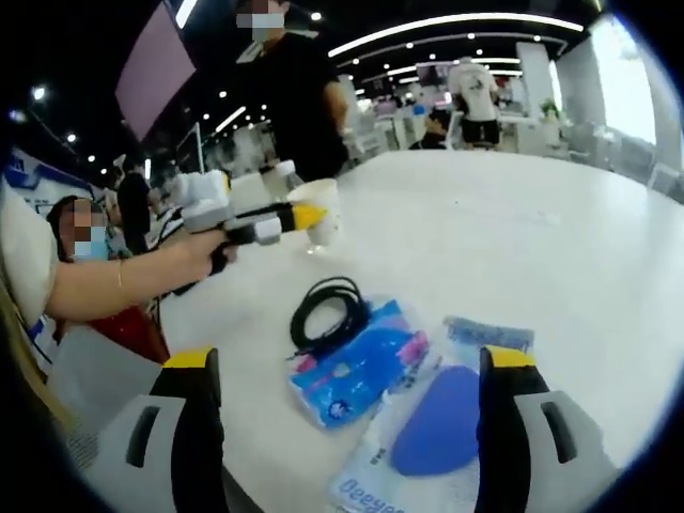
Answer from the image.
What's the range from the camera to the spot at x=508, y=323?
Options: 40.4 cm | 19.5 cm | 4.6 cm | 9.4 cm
19.5 cm
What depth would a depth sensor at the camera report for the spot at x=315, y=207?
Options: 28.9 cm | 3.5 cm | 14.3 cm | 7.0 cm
28.9 cm
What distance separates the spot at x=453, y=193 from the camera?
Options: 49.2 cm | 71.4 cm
49.2 cm
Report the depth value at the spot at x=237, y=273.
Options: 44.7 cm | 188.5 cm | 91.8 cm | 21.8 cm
44.7 cm
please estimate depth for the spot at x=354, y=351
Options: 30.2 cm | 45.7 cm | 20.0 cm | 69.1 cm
20.0 cm
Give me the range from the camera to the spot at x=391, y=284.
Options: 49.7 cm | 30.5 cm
30.5 cm
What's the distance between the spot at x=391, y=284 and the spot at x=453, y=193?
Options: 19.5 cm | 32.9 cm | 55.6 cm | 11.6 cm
32.9 cm
